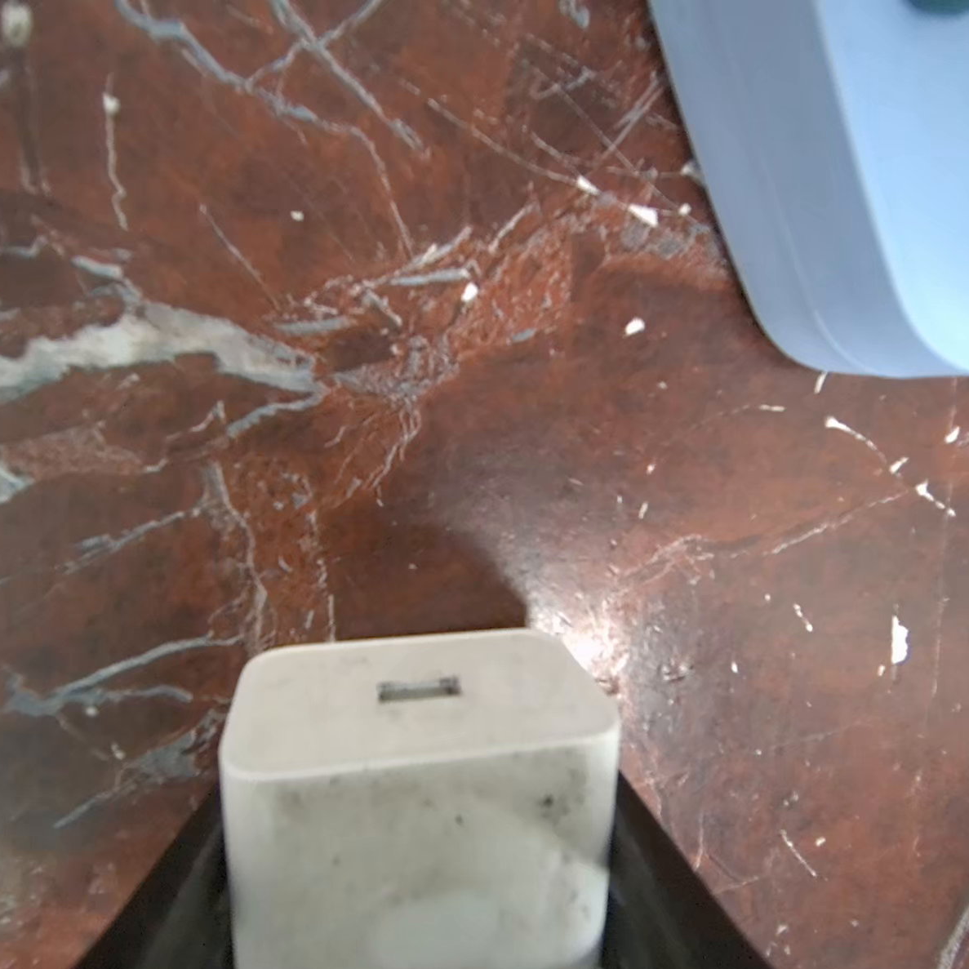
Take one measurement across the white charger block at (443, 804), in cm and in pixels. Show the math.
True size ≈ 4.9 cm
Opposite edges: (223, 804), (613, 804)
Size in pixels = 613 − 223 = 390 px
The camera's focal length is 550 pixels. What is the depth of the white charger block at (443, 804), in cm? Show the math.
Depth = focal length × true size / size in pixels = 550 × 4.9 / 390 = 6.9 cm
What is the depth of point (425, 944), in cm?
7.0
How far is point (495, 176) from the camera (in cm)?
8.7
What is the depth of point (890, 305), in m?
0.076
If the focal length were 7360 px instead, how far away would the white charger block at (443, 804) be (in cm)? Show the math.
Depth = focal length × true size / size in pixels = 7360 × 4.9 / 390 = 92.5 cm
